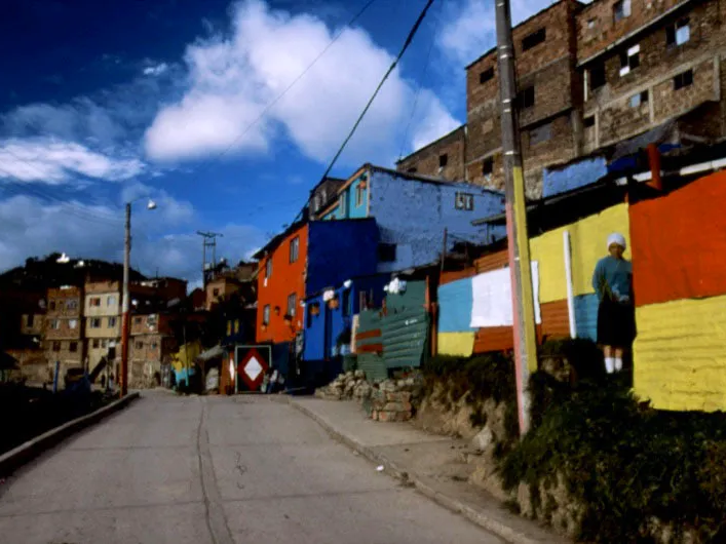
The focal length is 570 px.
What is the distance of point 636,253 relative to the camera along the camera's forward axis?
635 centimetres

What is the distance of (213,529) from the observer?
552 centimetres

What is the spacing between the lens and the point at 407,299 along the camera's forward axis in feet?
49.3

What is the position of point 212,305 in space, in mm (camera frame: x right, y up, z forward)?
(-17871, -3949, 66454)

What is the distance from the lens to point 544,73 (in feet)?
130

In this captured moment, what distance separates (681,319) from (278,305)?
32876mm

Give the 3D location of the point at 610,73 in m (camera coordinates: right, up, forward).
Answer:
(15.65, 12.57, 36.15)

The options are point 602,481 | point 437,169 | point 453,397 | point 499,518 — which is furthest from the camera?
point 437,169

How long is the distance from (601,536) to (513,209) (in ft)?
13.2

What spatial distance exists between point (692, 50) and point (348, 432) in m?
30.7

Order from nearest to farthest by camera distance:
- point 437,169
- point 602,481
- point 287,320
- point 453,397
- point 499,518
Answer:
point 602,481 < point 499,518 < point 453,397 < point 287,320 < point 437,169

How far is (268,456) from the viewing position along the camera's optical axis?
946 centimetres

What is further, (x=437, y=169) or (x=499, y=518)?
(x=437, y=169)

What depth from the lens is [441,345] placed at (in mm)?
12554

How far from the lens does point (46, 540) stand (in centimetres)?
518

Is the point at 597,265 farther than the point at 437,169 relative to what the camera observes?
No

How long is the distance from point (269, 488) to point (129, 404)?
52.7 feet

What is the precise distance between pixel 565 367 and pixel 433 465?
7.53 feet

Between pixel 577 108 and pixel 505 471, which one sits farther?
pixel 577 108

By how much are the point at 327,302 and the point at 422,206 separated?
9.97m

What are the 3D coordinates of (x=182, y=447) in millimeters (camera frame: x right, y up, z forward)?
(-3309, -3205, 10265)

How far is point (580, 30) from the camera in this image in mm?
38089

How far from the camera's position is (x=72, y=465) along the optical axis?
8719mm
